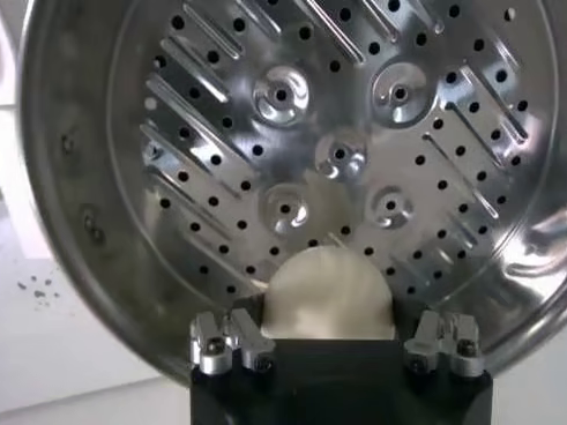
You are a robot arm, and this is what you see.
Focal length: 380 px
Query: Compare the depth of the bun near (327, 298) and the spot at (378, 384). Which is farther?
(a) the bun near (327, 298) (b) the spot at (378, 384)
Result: a
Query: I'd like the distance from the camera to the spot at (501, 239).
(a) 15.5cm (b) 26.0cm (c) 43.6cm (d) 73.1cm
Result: b
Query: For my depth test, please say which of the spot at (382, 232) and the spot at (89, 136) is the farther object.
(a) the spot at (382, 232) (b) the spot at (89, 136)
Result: a
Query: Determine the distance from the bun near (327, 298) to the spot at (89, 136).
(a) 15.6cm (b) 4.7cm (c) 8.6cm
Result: a
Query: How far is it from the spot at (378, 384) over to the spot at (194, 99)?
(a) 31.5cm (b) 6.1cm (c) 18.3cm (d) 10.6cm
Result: c
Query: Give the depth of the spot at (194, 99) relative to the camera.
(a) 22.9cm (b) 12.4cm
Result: a
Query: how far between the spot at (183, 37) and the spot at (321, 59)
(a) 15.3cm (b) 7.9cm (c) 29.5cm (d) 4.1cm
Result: b
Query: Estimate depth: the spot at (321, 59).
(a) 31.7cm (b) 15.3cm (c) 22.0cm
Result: c
